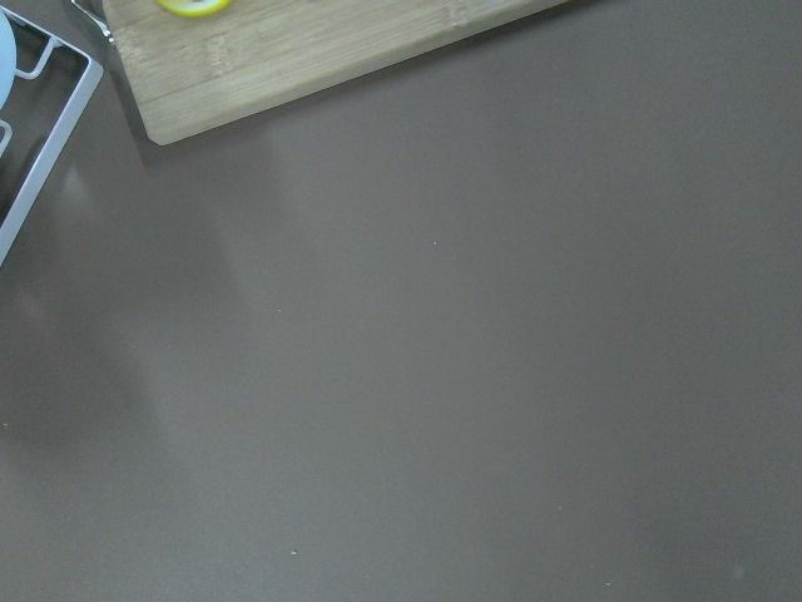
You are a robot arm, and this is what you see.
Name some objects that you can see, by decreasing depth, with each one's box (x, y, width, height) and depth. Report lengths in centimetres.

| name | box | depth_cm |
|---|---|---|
| gray dish rack | [0, 5, 103, 261] | 34.0 |
| wooden cutting board | [103, 0, 465, 144] | 32.7 |
| light blue plate | [0, 10, 16, 98] | 25.6 |

